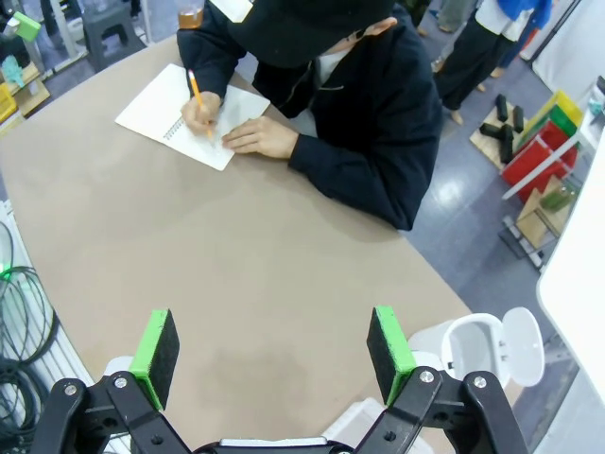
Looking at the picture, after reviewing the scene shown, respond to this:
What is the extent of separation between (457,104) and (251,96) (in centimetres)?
163.4

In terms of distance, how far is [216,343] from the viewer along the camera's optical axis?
0.517 metres

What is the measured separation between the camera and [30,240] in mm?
516

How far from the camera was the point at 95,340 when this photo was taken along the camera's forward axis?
48.0 cm

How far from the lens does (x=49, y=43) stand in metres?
1.841

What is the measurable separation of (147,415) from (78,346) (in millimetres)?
534

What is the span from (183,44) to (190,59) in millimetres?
46

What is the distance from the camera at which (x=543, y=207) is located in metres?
1.496

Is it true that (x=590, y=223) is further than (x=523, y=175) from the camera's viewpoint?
No

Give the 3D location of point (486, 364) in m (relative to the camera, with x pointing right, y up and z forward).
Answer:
(0.302, -0.212, 0.483)

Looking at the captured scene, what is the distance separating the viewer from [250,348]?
523mm

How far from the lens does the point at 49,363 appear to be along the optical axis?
55.8 cm

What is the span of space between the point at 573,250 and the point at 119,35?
256.7cm

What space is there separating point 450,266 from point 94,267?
1592 mm

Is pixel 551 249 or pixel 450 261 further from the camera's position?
pixel 551 249

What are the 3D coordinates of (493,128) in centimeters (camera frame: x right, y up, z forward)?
(129.7, 73.0, 201.3)

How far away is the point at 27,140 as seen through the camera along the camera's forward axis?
58.9cm

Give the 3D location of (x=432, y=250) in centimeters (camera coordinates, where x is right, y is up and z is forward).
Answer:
(65.9, -7.4, 166.9)

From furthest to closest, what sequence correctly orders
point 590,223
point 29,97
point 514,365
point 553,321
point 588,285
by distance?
point 29,97
point 590,223
point 588,285
point 553,321
point 514,365

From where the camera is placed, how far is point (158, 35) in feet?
6.274

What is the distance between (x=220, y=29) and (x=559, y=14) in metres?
3.411

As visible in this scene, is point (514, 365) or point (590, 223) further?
point (590, 223)

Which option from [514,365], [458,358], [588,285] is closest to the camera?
[514,365]
